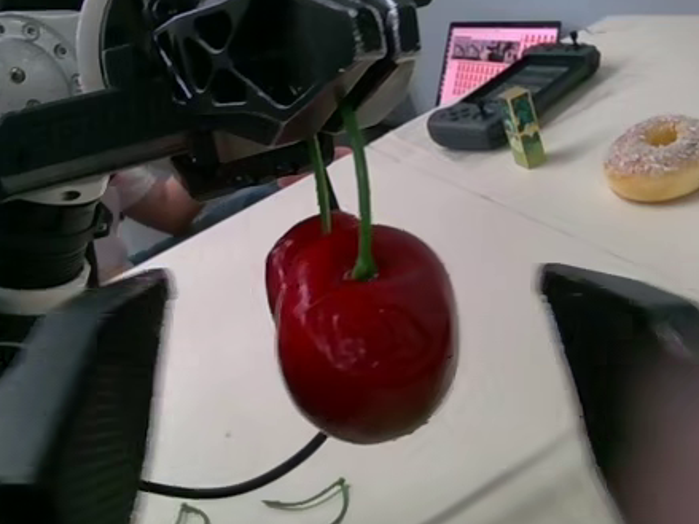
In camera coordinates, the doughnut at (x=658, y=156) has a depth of 0.456 m.
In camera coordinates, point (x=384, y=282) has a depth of 0.090 m.
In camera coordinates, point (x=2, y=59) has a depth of 0.196 m.
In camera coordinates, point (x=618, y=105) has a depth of 0.618 m.
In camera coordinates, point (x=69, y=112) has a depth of 0.119 m.
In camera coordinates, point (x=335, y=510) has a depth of 0.334 m.
